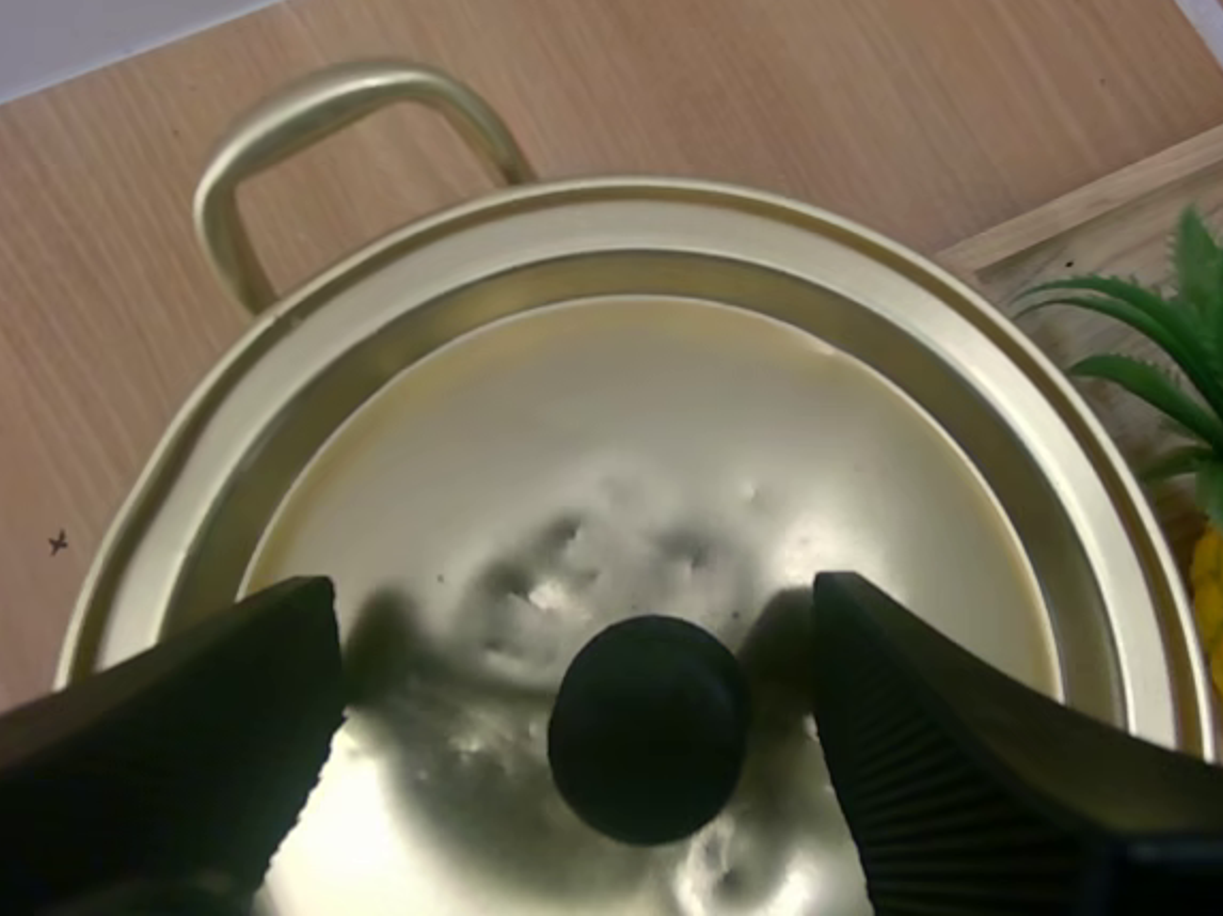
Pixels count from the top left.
**Question:** How wide should I open the fingers to get around the lid knob?
**Answer:** roughly 2.6 cm

**Question:** In this picture, how far from the camera is the lid knob?
**Answer:** roughly 10.7 cm

